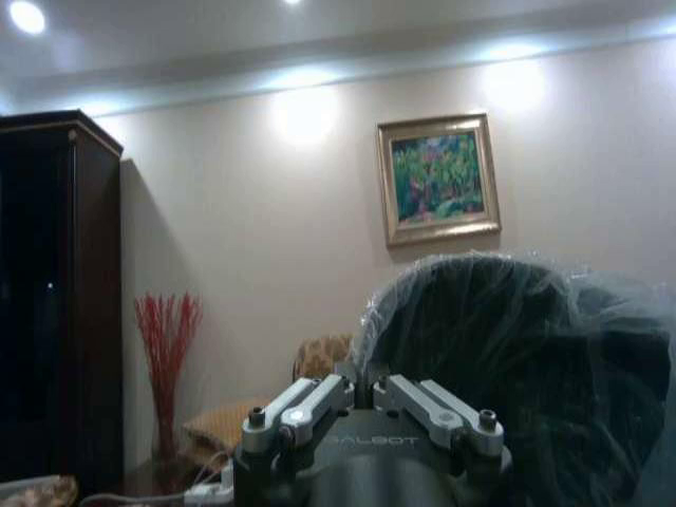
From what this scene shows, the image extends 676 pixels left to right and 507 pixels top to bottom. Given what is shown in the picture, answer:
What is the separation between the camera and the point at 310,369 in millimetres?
1931

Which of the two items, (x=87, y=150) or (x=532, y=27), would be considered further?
(x=532, y=27)

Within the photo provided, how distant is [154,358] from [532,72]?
2.998 m

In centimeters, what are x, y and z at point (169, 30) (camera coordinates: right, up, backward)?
(-114.7, 112.8, -227.0)

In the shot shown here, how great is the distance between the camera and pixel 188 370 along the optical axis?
7.429 ft

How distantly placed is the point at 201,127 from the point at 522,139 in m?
2.335

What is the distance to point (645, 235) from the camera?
2.393 meters

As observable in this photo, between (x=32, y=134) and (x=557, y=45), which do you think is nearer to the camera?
(x=32, y=134)

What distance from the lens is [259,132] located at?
8.147 feet

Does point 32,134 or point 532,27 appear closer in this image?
point 32,134

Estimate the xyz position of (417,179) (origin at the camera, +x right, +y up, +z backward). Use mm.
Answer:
(536, 410, -2429)

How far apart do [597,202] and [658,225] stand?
17.07 inches

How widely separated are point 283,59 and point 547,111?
196.4 centimetres

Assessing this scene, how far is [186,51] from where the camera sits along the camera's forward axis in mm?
2434

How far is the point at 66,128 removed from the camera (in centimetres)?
199.8

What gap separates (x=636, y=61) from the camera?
100.96 inches

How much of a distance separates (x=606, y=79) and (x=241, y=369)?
3.080 meters

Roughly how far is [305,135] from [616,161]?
7.390ft

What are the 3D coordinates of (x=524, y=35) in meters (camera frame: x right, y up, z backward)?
(1.371, 1.244, -2.560)

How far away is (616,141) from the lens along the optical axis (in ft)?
8.136

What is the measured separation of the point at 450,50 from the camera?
254.9 centimetres
